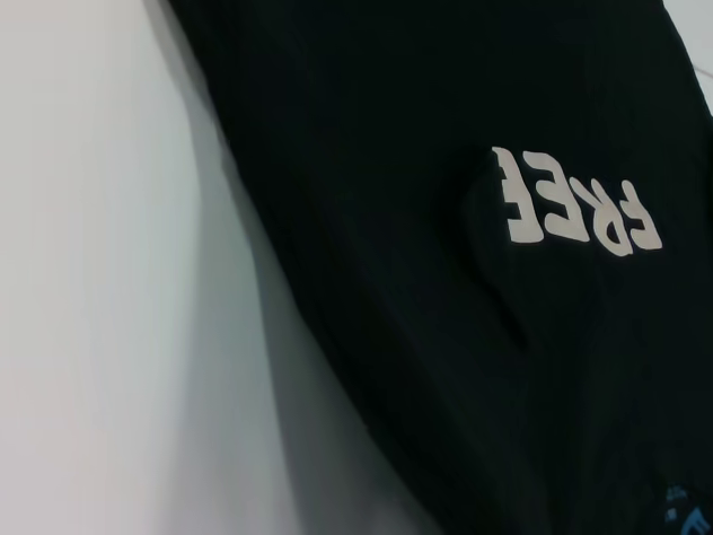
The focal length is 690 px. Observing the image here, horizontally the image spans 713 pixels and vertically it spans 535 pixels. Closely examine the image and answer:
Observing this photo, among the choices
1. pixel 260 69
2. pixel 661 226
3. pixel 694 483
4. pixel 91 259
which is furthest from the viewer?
pixel 661 226

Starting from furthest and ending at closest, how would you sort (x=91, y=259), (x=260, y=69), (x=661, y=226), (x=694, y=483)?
1. (x=661, y=226)
2. (x=694, y=483)
3. (x=260, y=69)
4. (x=91, y=259)

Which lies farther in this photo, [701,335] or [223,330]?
[701,335]

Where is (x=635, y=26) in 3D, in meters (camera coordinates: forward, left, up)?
(0.530, -0.212, 0.183)

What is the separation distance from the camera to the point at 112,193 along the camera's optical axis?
0.214m

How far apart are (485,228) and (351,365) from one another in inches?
4.26

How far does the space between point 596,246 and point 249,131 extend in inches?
8.19

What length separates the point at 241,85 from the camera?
25.2 centimetres

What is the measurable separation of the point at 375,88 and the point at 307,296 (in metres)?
0.117

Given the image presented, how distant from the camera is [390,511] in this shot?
0.232 meters

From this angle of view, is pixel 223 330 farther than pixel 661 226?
No

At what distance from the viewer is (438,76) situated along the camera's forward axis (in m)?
0.343

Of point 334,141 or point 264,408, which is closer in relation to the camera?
point 264,408

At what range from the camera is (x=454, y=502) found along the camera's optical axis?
0.227 meters

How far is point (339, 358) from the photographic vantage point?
0.768 feet

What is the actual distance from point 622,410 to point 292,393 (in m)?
0.174

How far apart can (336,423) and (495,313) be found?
0.097 metres

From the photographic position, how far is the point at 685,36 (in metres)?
0.603

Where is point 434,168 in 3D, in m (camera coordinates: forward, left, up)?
(0.311, -0.035, 0.045)

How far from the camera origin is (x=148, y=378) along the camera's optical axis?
0.648 feet

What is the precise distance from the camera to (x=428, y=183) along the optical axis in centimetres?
30.4

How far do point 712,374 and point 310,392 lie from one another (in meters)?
0.269

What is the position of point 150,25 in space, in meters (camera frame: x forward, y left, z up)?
(0.249, 0.074, 0.087)
